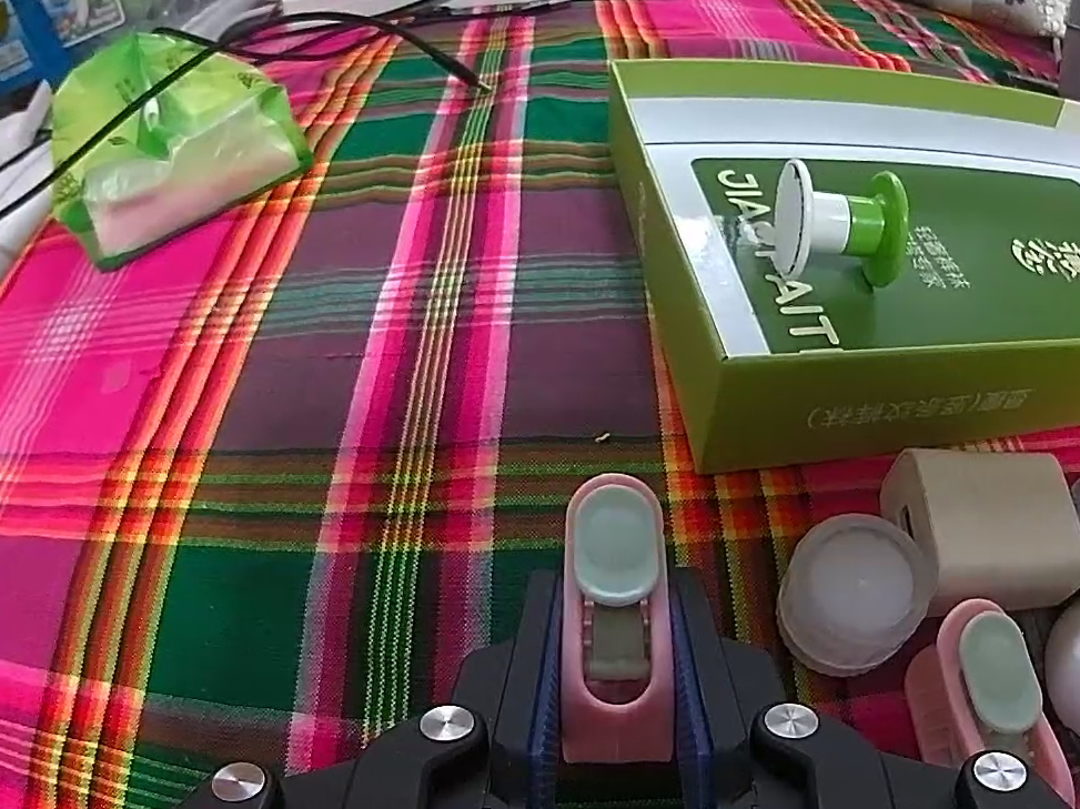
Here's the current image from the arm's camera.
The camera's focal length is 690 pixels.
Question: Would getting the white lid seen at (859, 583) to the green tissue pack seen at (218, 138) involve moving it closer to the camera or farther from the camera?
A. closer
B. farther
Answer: B

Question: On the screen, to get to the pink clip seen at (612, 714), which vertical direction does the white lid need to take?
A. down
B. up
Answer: A

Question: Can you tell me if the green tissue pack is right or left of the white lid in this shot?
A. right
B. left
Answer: B

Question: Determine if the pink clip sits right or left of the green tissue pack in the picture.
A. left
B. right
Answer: B

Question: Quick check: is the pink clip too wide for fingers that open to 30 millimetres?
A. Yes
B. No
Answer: B

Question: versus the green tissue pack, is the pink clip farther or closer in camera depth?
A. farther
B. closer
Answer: B

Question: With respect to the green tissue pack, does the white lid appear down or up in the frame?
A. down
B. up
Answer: A

